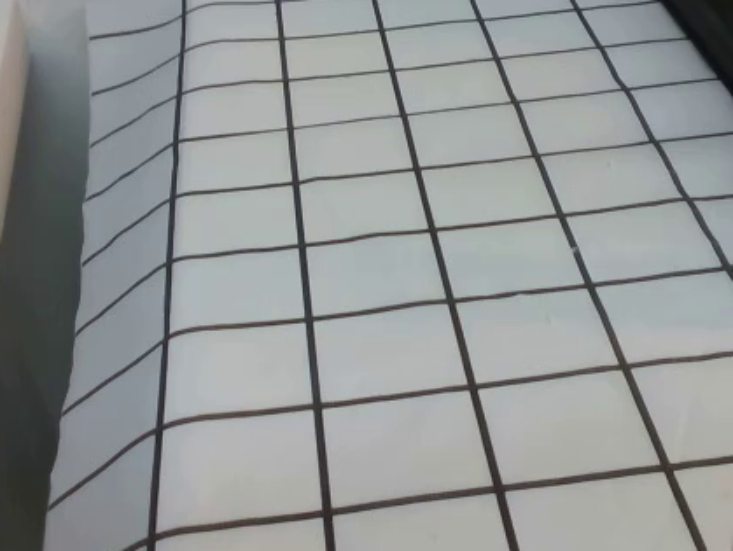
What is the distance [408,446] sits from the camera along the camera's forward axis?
348mm

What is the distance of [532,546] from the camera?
31.7cm

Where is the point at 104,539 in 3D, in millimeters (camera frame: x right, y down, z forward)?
(-79, 80, 330)

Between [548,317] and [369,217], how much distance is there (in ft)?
0.300

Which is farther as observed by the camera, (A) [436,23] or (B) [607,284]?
(A) [436,23]

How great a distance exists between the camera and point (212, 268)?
1.381 ft

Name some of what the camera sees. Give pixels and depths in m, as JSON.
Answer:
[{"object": "gridded table", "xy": [411, 285], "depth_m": 0.408}]

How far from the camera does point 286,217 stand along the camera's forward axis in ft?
1.452

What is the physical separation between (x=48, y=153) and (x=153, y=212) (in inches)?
7.71

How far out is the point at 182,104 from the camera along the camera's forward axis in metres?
0.512

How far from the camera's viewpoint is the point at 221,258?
425 mm

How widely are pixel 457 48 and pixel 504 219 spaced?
143 mm

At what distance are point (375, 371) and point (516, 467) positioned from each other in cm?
6.4

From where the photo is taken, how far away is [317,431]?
0.355m

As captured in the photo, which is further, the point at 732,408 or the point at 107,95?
the point at 107,95

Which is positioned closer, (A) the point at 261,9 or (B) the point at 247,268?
(B) the point at 247,268

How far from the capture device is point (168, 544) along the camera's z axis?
1.064ft

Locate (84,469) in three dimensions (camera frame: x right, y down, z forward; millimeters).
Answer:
(-92, 63, 355)
